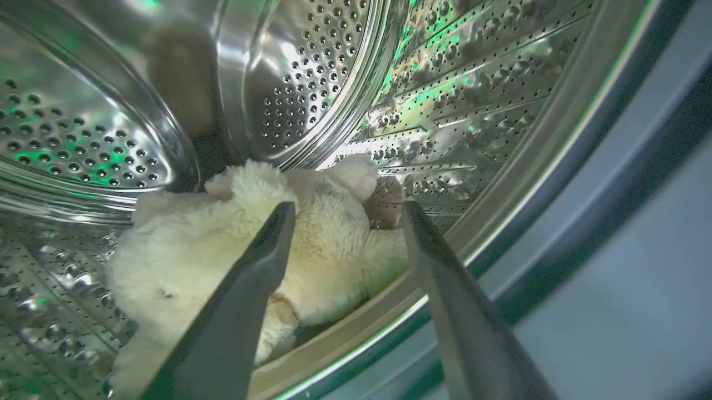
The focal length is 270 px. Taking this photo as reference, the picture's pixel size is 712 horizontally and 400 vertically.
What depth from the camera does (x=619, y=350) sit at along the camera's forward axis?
94mm

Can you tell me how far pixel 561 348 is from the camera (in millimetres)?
107

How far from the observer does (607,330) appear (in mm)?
98

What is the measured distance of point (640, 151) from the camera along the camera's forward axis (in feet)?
0.300

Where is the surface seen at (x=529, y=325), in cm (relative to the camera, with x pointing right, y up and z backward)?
(7.6, -5.7, -11.5)

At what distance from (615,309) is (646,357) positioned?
0.017 meters

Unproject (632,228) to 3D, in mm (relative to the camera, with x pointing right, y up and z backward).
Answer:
(103, -13, -96)

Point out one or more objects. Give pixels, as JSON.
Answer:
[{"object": "steel drum", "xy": [312, 71]}]

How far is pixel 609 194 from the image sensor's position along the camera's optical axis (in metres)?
0.100

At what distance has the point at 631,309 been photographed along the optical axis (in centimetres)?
9.4

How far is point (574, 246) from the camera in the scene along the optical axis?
0.109m

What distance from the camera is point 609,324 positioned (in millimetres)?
98
